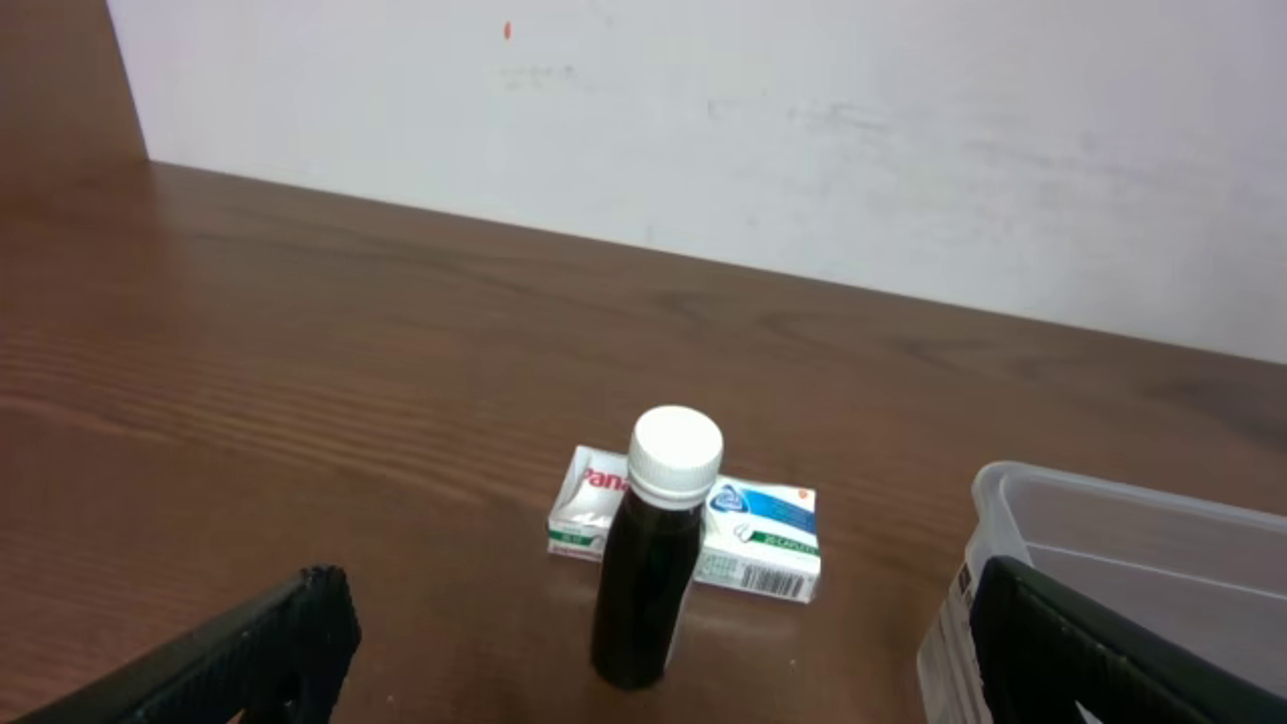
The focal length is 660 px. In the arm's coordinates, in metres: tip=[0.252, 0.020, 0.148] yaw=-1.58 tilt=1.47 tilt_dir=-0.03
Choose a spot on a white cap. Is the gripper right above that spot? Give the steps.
White cap: pixel (676, 443)
Going straight down, the gripper lands: below the image
Offset right in the image: about 0.019 m
Offset up in the image: about 0.100 m
Image right, in the arm's axes = (cos(yaw), sin(yaw)) = (cos(-1.58), sin(-1.58)) = (-0.009, -1.000)
Image up, in the arm's axes = (-sin(yaw), cos(yaw)) = (1.000, -0.009)
Move = offset right * image right + offset up * image up = 0.019 * (-0.009, -1.000) + 0.100 * (1.000, -0.009) = (0.100, -0.020) m
Goal = tip + move = (0.252, 0.020) + (0.100, -0.020) = (0.352, 0.000) m
Distance to move = sqrt(0.100^2 + (-0.020)^2) = 0.102 m
Lined up (within 0.02 m)? 0.102 >= 0.02, so no
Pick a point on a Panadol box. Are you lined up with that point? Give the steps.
Panadol box: pixel (761, 554)
Going straight down, the gripper lands: below the image
Offset right in the image: about 0.072 m
Offset up in the image: about 0.132 m
Image right, in the arm's axes = (cos(yaw), sin(yaw)) = (cos(-1.58), sin(-1.58)) = (-0.009, -1.000)
Image up, in the arm's axes = (-sin(yaw), cos(yaw)) = (1.000, -0.009)
Move = offset right * image right + offset up * image up = 0.072 * (-0.009, -1.000) + 0.132 * (1.000, -0.009) = (0.131, -0.073) m
Goal = tip + move = (0.252, 0.020) + (0.131, -0.073) = (0.383, -0.053) m
Distance to move = sqrt(0.131^2 + (-0.073)^2) = 0.150 m
Lined up (within 0.02 m)? 0.150 >= 0.02, so no
